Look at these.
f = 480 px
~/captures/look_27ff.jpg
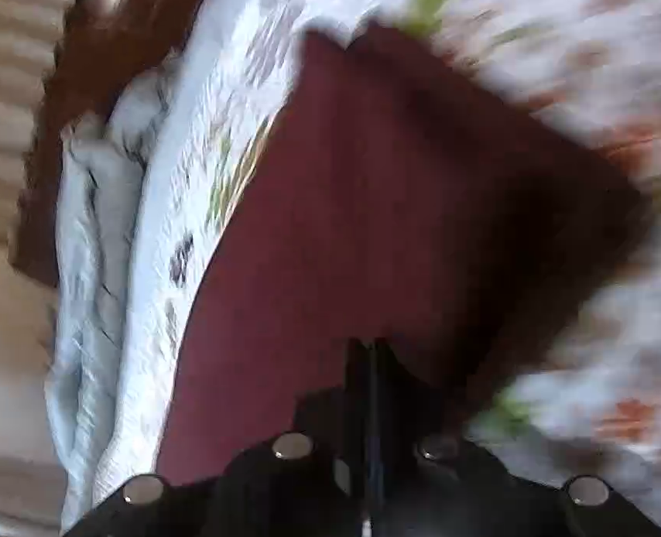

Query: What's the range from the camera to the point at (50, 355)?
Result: approximately 2.35 meters
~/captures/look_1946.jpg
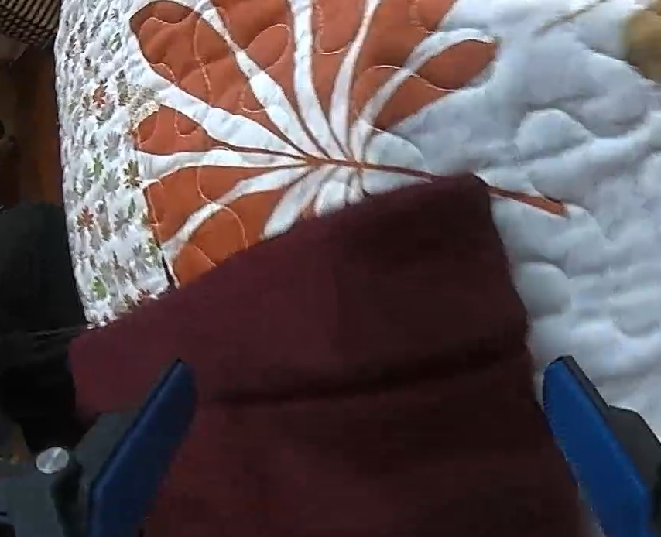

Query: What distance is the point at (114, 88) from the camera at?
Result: approximately 0.20 meters
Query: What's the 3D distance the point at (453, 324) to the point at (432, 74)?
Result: approximately 0.07 meters
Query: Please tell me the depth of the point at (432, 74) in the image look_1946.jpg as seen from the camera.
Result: approximately 0.12 meters
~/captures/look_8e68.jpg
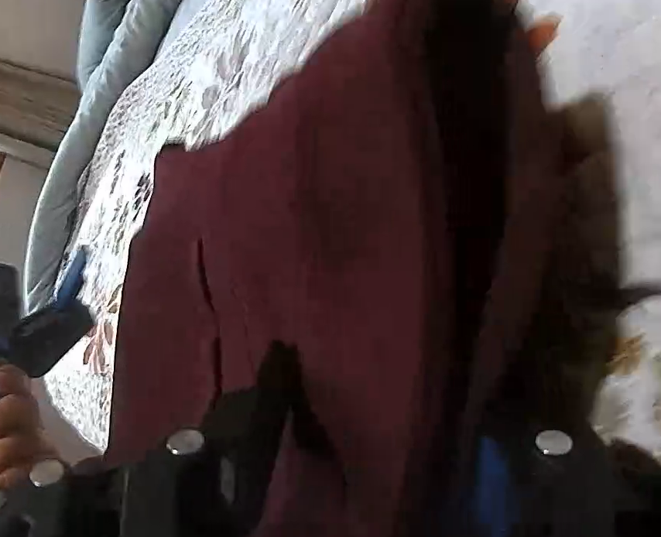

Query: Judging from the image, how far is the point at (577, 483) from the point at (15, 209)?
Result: approximately 2.00 meters
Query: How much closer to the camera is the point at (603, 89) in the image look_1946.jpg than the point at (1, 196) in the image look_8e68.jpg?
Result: 1.43 meters
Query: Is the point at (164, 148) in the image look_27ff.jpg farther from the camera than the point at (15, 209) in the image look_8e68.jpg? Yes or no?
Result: no
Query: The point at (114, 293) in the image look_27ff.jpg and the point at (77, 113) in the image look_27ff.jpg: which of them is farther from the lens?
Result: the point at (77, 113) in the image look_27ff.jpg
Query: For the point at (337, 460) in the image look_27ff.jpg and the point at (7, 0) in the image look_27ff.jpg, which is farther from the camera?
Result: the point at (7, 0) in the image look_27ff.jpg
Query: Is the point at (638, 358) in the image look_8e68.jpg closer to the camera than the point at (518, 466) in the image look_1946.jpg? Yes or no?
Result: yes
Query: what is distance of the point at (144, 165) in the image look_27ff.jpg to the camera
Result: approximately 1.47 meters
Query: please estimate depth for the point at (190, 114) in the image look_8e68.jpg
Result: approximately 0.52 meters
